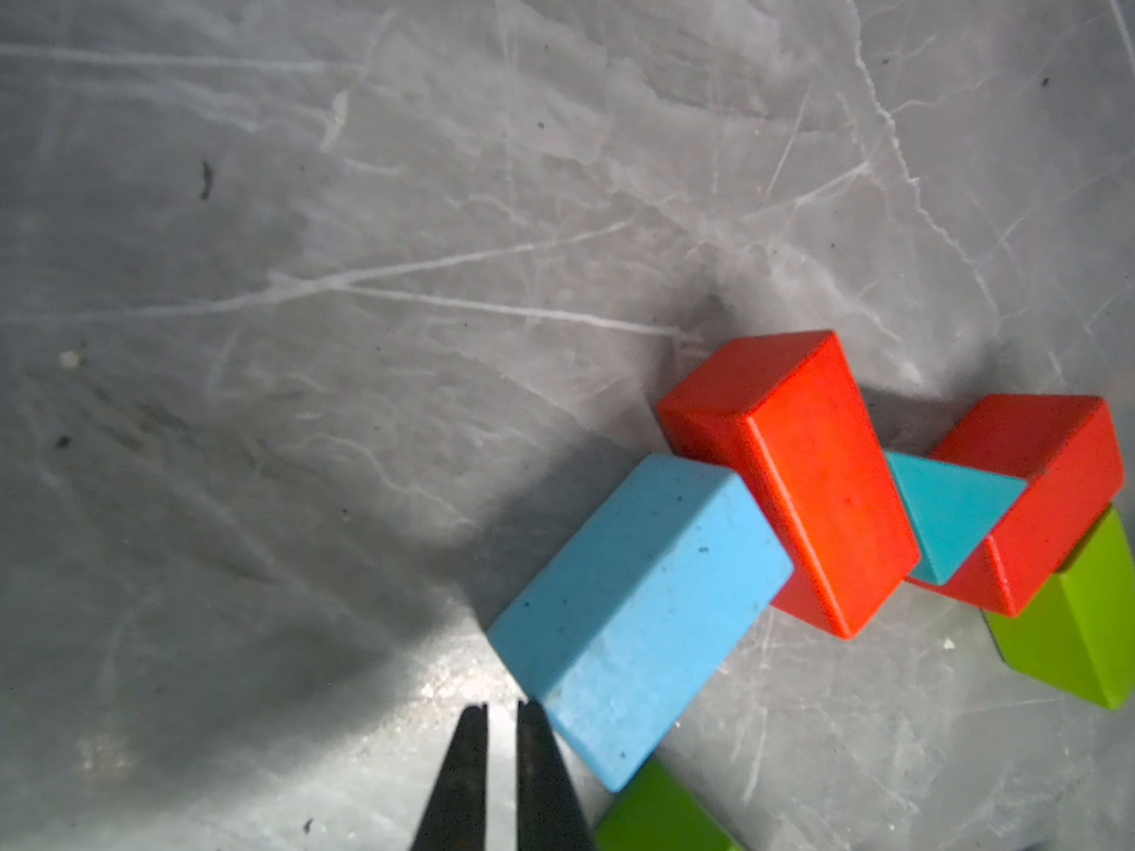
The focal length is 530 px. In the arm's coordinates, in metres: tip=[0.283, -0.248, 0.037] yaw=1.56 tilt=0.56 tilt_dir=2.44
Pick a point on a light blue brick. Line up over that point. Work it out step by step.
Light blue brick: pixel (622, 627)
Going straight down, the gripper lands at: (479, 664)
Error right in the picture ≈ 0.019 m
Error up in the picture ≈ 0.016 m
Picture right, in the arm's axes = (cos(yaw), sin(yaw)) = (cos(1.56), sin(1.56)) = (0.011, 1.000)
Picture up, in the arm's axes = (-sin(yaw), cos(yaw)) = (-1.000, 0.011)
Move = error right × picture right + error up × picture up = 0.019 × (0.011, 1.000) + 0.016 × (-1.000, 0.011) = (-0.016, 0.019) m
New position = tip + move = (0.283, -0.248) + (-0.016, 0.019) = (0.267, -0.229) m
Length of the move = √((-0.016)² + 0.019²) = 0.025 m
Lined up to begin with (within 0.02 m)? 0.025 ≥ 0.02, so no
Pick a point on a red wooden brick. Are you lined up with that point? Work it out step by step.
Red wooden brick: pixel (768, 415)
Going straight down, the gripper lands at: (479, 664)
Error right in the picture ≈ 0.050 m
Error up in the picture ≈ 0.052 m
Picture right, in the arm's axes = (cos(yaw), sin(yaw)) = (cos(1.56), sin(1.56)) = (0.011, 1.000)
Picture up, in the arm's axes = (-sin(yaw), cos(yaw)) = (-1.000, 0.011)
Move = error right × picture right + error up × picture up = 0.050 × (0.011, 1.000) + 0.052 × (-1.000, 0.011) = (-0.051, 0.051) m
New position = tip + move = (0.283, -0.248) + (-0.051, 0.051) = (0.232, -0.197) m
Length of the move = √((-0.051)² + 0.051²) = 0.072 m
Lined up (within 0.02 m)? 0.072 ≥ 0.02, so no
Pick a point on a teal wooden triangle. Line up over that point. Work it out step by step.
Teal wooden triangle: pixel (956, 499)
Going straight down, the gripper lands at: (479, 664)
Error right in the picture ≈ 0.111 m
Error up in the picture ≈ 0.032 m
Picture right, in the arm's axes = (cos(yaw), sin(yaw)) = (cos(1.56), sin(1.56)) = (0.011, 1.000)
Picture up, in the arm's axes = (-sin(yaw), cos(yaw)) = (-1.000, 0.011)
Move = error right × picture right + error up × picture up = 0.111 × (0.011, 1.000) + 0.032 × (-1.000, 0.011) = (-0.031, 0.111) m
New position = tip + move = (0.283, -0.248) + (-0.031, 0.111) = (0.252, -0.137) m
Length of the move = √((-0.031)² + 0.111²) = 0.115 m
Lined up to begin with (within 0.02 m)? 0.115 ≥ 0.02, so no
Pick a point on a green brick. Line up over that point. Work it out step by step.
Green brick: pixel (1081, 640)
Going straight down, the gripper lands at: (479, 664)
Error right in the picture ≈ 0.177 m
Error up in the picture ≈ -0.012 m (measured in the arm's xy plane; from this camera angle, the point appears above the landing spot)
Picture right, in the arm's axes = (cos(yaw), sin(yaw)) = (cos(1.56), sin(1.56)) = (0.011, 1.000)
Picture up, in the arm's axes = (-sin(yaw), cos(yaw)) = (-1.000, 0.011)
Move = error right × picture right + error up × picture up = 0.177 × (0.011, 1.000) + (-0.012) × (-1.000, 0.011) = (0.014, 0.177) m
New position = tip + move = (0.283, -0.248) + (0.014, 0.177) = (0.297, -0.071) m
Length of the move = √(0.014² + 0.177²) = 0.178 m
Lined up to begin with (within 0.02 m)? 0.178 ≥ 0.02, so no
